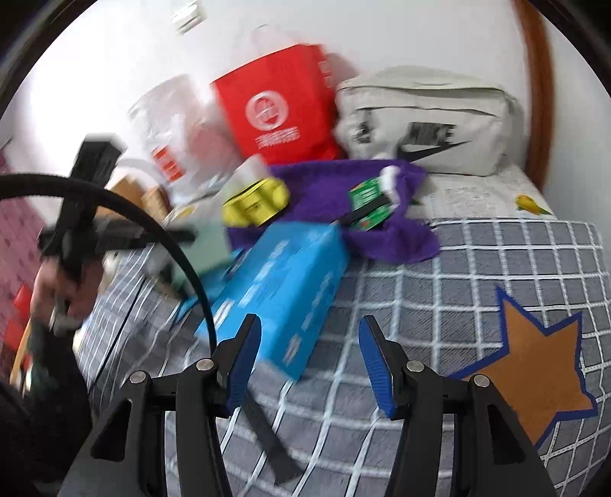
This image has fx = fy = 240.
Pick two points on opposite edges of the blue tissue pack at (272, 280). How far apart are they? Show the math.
Physical size ≈ 10.1 cm
Endpoints: (239, 264), (328, 309)
Apparent size = √((328 - 239)² + (309 - 264)²) = 100 px
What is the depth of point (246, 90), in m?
0.378
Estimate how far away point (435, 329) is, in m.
0.186
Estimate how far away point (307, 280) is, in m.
0.202
